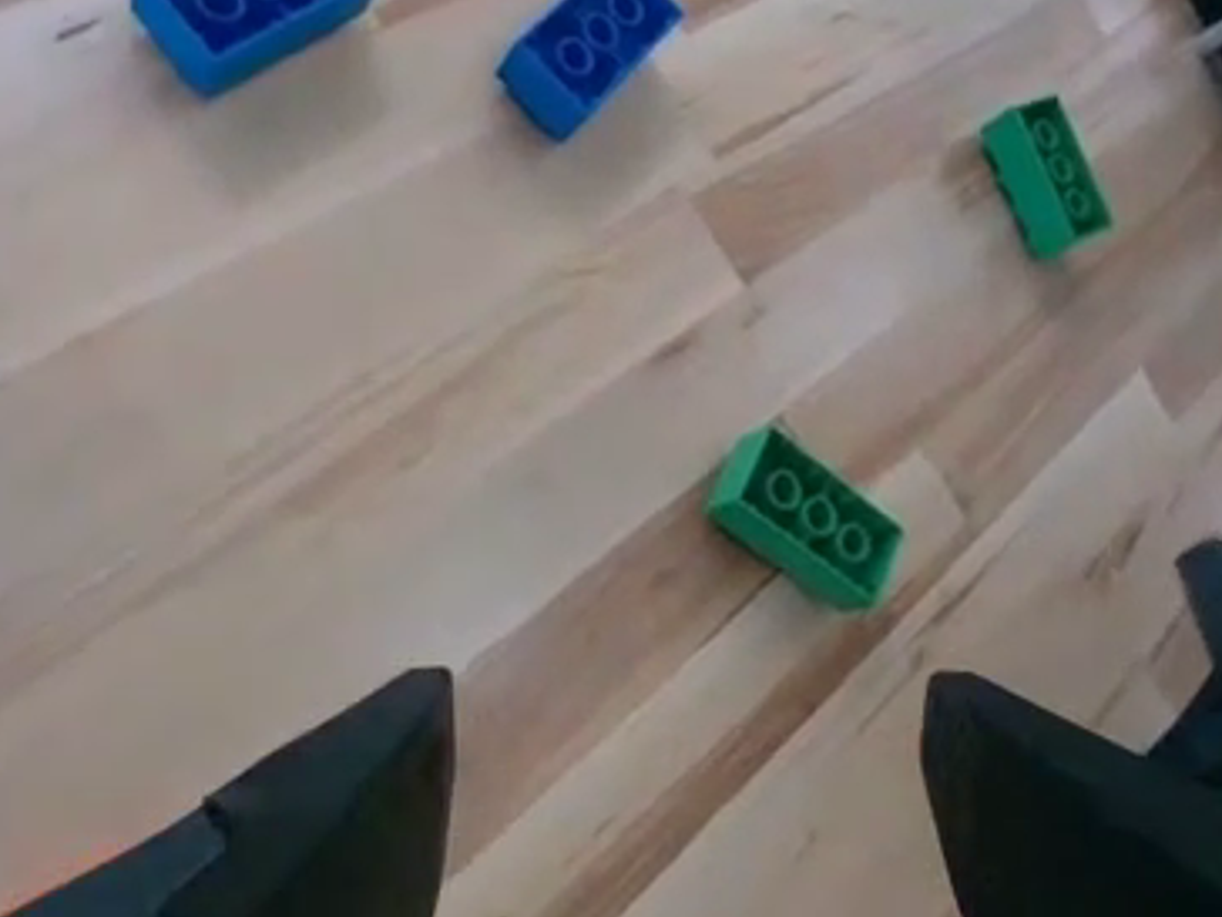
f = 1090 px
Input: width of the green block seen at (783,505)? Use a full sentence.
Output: To grasp the green block seen at (783,505), the gripper must open about 3.8 cm.
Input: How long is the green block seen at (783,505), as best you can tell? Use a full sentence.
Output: Measured end to end, the green block seen at (783,505) is approximately 7.1 cm.
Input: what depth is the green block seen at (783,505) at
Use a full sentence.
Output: The green block seen at (783,505) sits 36.5 cm from the camera.
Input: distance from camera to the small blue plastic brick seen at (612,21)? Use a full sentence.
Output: Along the camera's viewing axis, the small blue plastic brick seen at (612,21) is 36.8 cm out.
